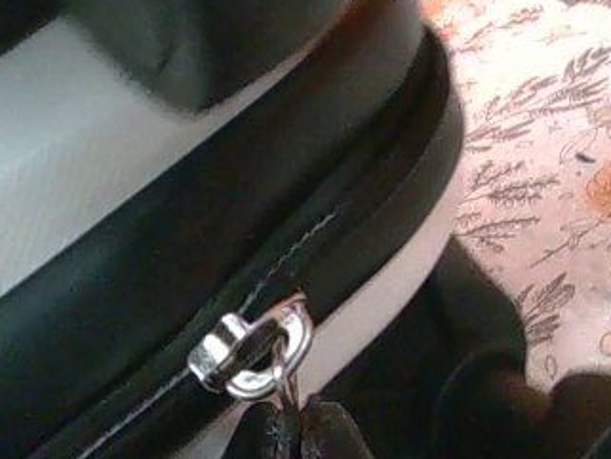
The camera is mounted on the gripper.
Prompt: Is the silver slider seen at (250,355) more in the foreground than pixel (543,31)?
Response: Yes.

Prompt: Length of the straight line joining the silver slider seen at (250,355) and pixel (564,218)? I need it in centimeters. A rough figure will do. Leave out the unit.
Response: 18

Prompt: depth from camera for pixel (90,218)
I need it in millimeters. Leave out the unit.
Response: 90

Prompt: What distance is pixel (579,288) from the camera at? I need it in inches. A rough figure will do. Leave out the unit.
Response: 9

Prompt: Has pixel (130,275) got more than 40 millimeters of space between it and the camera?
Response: Yes.

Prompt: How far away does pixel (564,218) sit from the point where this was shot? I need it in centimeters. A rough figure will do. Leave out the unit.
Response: 25

